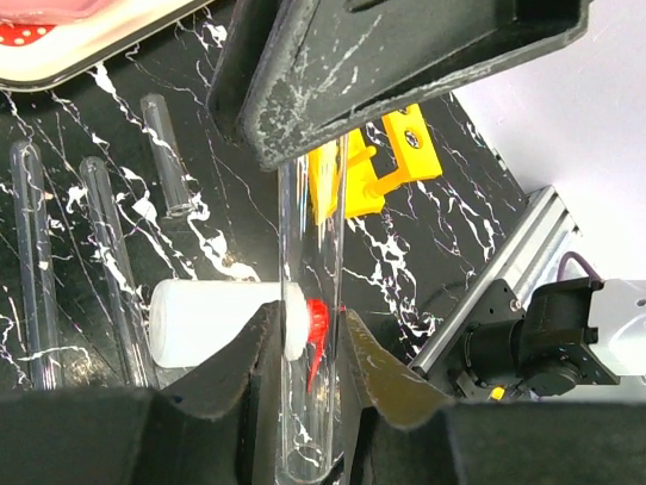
### Which one is closer up, point x=367, y=67 or point x=470, y=94?
Point x=367, y=67 sits closer.

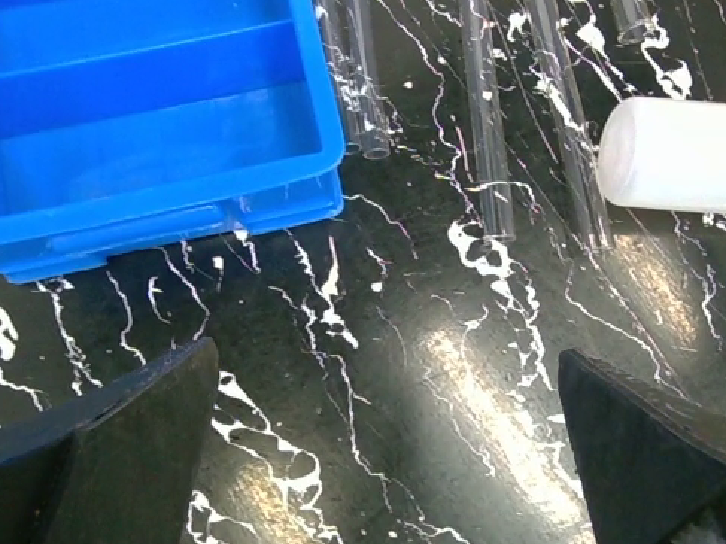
### Which one is closer up, point x=710, y=492 or point x=653, y=8?
Point x=710, y=492 sits closer.

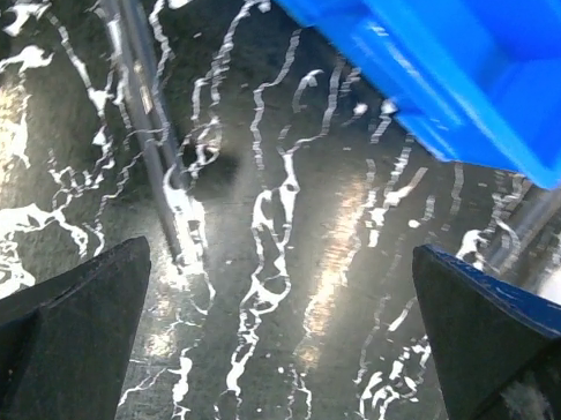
### Which one is closer up, point x=515, y=374 or point x=238, y=415?
Point x=515, y=374 sits closer.

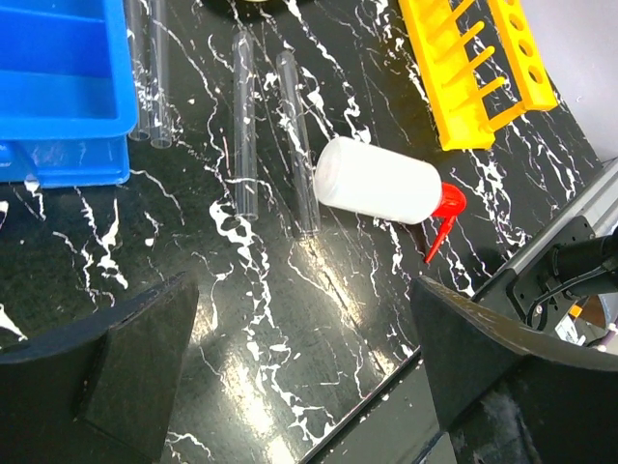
### Which one is closer up, point x=495, y=101 or point x=154, y=222?
Point x=154, y=222 sits closer.

